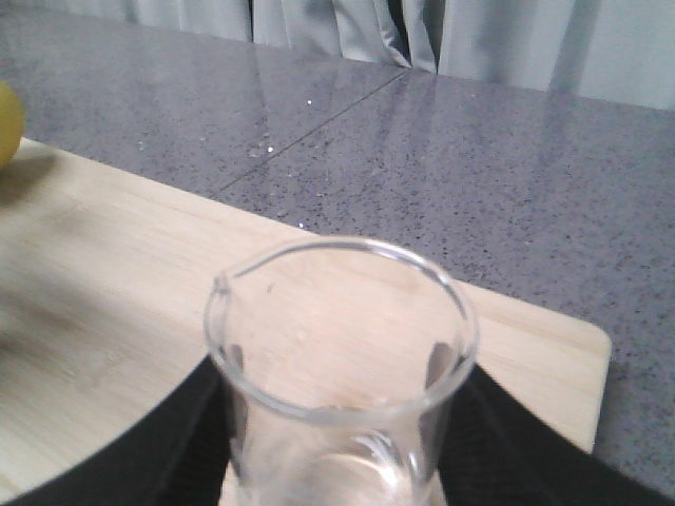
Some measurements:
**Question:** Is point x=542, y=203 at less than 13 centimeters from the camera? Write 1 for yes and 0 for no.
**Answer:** 0

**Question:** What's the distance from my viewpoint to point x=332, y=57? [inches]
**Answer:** Maybe 21.8 inches.

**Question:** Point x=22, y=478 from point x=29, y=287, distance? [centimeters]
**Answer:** 9.0 centimeters or so.

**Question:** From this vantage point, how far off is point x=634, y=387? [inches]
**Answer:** Depth: 7.4 inches.

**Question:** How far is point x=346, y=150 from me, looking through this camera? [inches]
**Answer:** Its depth is about 14.2 inches.

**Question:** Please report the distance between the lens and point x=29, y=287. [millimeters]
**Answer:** Around 206 millimeters.

